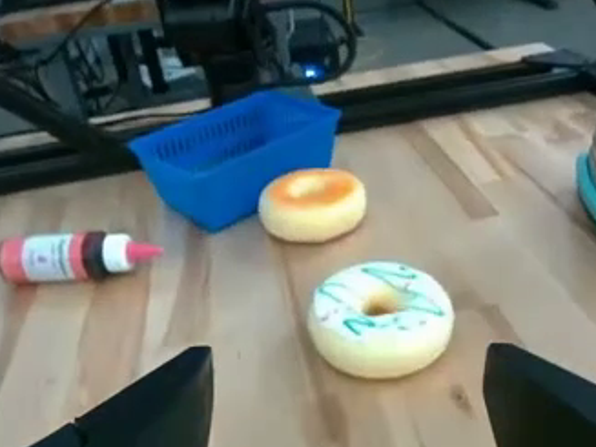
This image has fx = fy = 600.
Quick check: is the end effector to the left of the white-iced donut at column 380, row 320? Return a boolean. True
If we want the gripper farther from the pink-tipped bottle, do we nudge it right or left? Right.
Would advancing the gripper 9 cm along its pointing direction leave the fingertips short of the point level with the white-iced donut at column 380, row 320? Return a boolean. True
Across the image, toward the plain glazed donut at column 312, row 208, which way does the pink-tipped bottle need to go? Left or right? Right.
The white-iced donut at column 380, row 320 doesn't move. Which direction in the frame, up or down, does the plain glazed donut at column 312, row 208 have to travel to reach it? Down.
